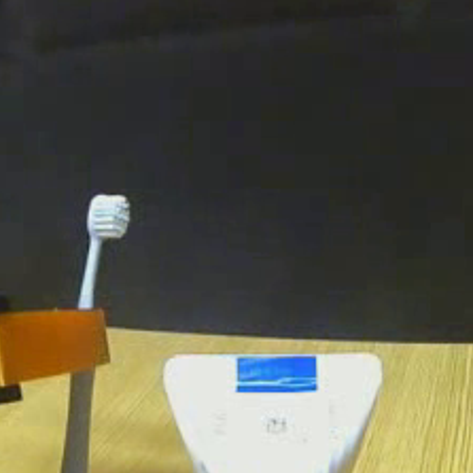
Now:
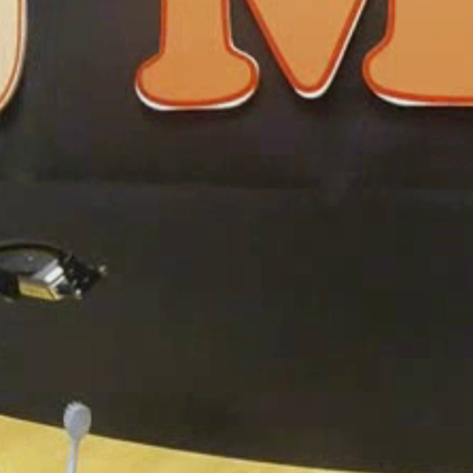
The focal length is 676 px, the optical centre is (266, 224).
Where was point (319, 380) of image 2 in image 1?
[415, 247]
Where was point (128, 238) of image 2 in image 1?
[157, 99]
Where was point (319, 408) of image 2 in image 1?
[417, 278]
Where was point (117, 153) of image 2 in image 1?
[132, 6]
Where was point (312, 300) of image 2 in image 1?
[400, 154]
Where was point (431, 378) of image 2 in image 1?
out of view
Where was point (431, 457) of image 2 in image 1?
out of view
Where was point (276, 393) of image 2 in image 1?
[367, 265]
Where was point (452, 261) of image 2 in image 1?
out of view
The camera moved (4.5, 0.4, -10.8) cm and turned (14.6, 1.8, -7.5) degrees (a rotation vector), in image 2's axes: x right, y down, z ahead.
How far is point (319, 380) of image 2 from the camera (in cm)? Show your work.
Match in image 1: (415, 247)
Lens distortion: too large to triangulate
Depth by eye: about 65.5 cm
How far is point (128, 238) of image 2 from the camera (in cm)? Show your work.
Match in image 1: (157, 99)
Lens distortion: too large to triangulate
Depth by eye: about 69.1 cm
